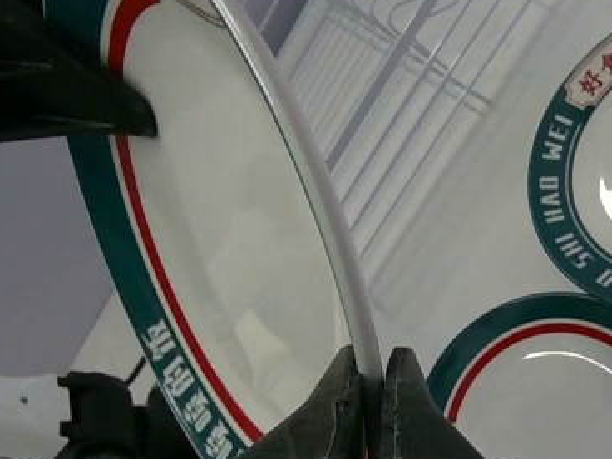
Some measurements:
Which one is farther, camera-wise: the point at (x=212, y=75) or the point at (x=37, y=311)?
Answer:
the point at (x=37, y=311)
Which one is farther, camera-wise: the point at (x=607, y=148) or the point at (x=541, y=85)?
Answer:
the point at (x=541, y=85)
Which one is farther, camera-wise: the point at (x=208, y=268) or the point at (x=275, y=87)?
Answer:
the point at (x=208, y=268)
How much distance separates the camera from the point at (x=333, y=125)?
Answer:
26.0 inches
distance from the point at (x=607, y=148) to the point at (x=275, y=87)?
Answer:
13.9 inches
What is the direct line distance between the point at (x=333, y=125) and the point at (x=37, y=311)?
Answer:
19.0 inches
